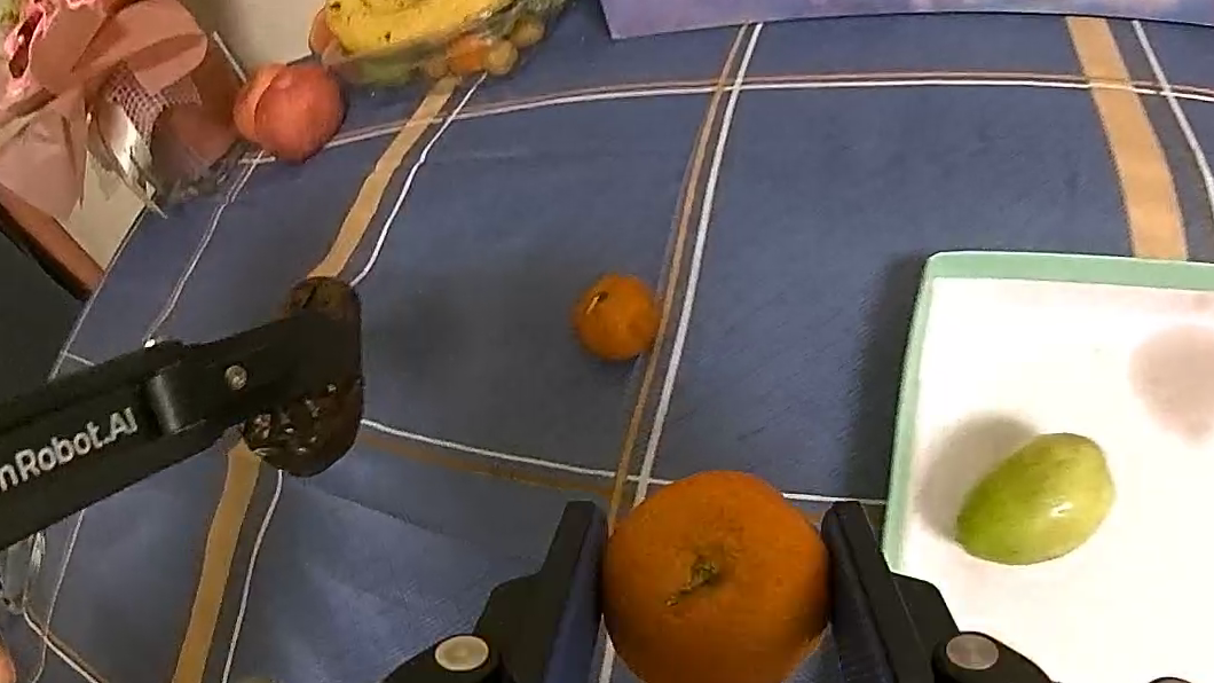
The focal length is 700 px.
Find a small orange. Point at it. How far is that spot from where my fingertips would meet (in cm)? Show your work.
Where the fingertips would meet: pixel (712, 532), depth: about 12.9 cm
Small orange: pixel (616, 314), depth: about 27.9 cm
Ahead = object depth - fingertip depth = 27.9 - 12.9 = 15.0 cm
Right of the fingertips: about -3.7 cm
Down from the fingertips: about -4.6 cm
Distance = sqrt(ahead^2 + right^2 + down^2) = sqrt(15.0^2 + (-3.7)^2 + (-4.6)^2) = 16.1 cm
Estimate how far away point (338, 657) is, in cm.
24.9
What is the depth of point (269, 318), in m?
0.381
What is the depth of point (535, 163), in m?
0.382
